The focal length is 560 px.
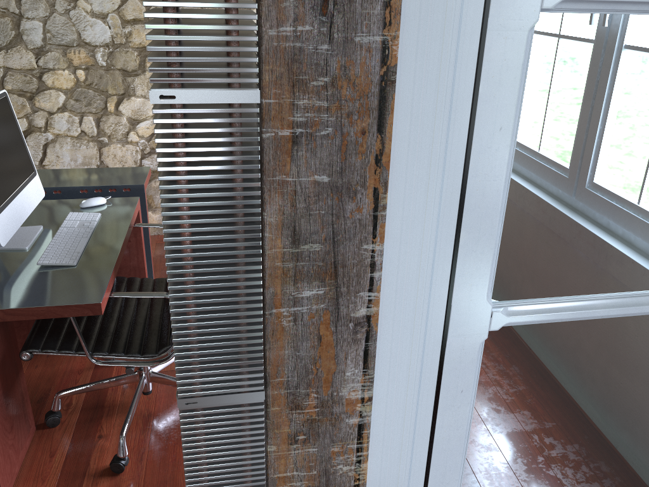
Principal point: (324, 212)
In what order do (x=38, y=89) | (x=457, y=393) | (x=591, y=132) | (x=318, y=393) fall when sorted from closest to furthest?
(x=591, y=132) → (x=318, y=393) → (x=457, y=393) → (x=38, y=89)

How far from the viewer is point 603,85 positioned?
27.6 inches

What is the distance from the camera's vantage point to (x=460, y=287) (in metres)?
0.76

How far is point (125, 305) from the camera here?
6.99ft

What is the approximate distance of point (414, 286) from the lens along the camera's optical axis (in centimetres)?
75

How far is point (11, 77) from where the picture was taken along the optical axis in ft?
10.7

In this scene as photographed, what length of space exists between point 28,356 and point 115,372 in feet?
2.26

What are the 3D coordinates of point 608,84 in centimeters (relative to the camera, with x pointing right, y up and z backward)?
(35, 16, -70)

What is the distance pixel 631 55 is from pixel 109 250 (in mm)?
1692

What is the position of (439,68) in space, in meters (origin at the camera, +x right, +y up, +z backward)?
(0.13, 0.16, -0.64)

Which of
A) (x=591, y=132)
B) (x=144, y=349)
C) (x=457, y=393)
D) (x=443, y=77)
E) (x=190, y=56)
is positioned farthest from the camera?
(x=144, y=349)

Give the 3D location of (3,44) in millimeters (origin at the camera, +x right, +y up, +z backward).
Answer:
(-1828, 953, -3196)

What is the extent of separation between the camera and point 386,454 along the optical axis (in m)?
0.85

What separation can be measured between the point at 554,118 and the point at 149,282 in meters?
1.95

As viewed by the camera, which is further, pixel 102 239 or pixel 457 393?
pixel 102 239

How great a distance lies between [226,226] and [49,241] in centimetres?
157

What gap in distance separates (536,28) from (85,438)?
212 centimetres

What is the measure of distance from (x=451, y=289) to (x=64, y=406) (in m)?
2.04

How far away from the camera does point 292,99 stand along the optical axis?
618mm

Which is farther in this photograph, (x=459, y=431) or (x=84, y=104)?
(x=84, y=104)

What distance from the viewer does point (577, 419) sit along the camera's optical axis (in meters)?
0.92

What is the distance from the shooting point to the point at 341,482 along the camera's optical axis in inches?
33.4

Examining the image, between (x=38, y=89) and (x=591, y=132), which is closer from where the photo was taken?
(x=591, y=132)
